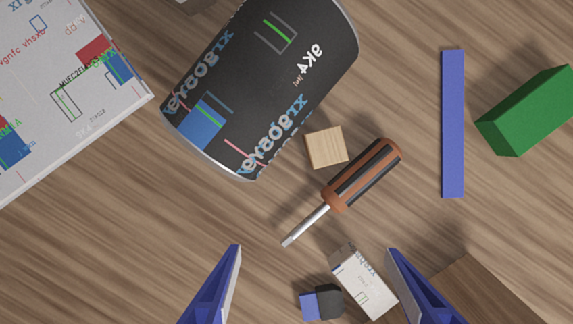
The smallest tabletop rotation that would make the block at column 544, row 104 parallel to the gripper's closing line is 39 degrees.
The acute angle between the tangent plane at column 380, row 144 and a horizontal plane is 52 degrees.
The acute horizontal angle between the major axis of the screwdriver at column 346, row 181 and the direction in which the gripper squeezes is 44 degrees.
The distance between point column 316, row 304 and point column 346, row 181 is 10.3 centimetres.
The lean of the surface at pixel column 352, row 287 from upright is 90 degrees.
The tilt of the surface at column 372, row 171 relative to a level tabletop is 8 degrees.
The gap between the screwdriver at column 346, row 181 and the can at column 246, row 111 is 4.7 centimetres.
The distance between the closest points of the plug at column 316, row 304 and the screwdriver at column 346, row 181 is 4.3 centimetres.
